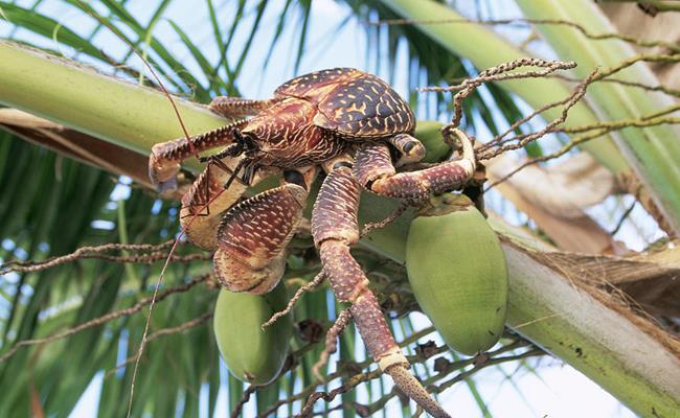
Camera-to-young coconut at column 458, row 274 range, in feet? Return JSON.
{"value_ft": 4.2}

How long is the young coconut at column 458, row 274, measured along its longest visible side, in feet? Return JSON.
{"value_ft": 0.5}

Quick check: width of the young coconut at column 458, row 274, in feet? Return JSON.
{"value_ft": 0.3}

